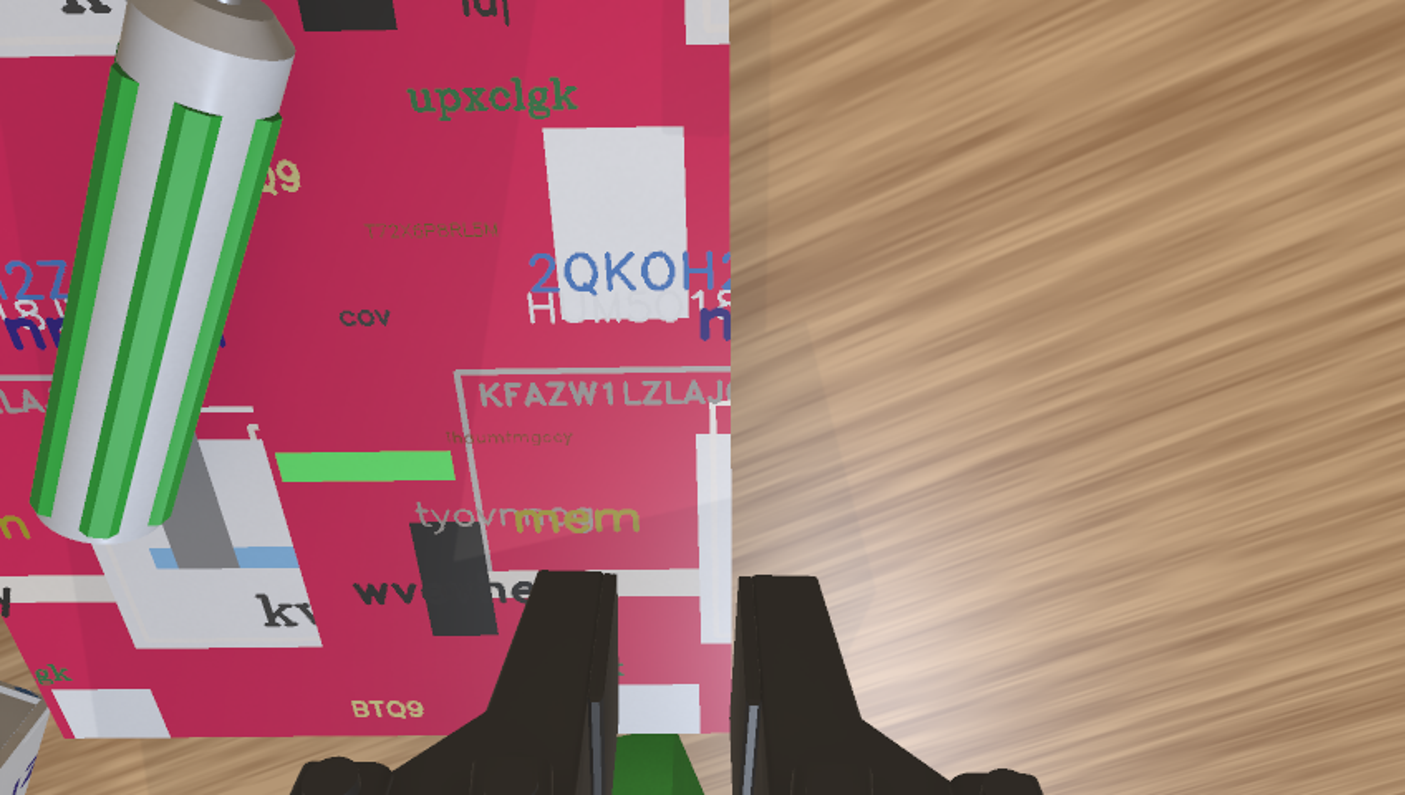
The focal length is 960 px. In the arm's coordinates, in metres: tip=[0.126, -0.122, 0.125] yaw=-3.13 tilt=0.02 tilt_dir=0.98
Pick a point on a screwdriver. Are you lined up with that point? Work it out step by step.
Screwdriver: pixel (158, 259)
Going straight down, the gripper lands at: (683, 477)
Error right in the picture ~ -0.062 m
Error up in the picture ~ 0.041 m
Picture right, in the arm's axes = (cos(yaw), sin(yaw)) = (cos(-3.13), sin(-3.13)) = (-1.000, -0.012)
Picture up, in the arm's axes = (-sin(yaw), cos(yaw)) = (0.012, -1.000)
Move = error right * picture right + error up * picture up = -0.062 * (-1.000, -0.012) + 0.041 * (0.012, -1.000) = (0.062, -0.040) m
Goal = tip + move = (0.126, -0.122) + (0.062, -0.040) = (0.188, -0.162) m
Length of the move = sqrt(0.062**2 + (-0.040)**2) = 0.074 m
Lined up (within 0.02 m)? 0.074 >= 0.02, so no
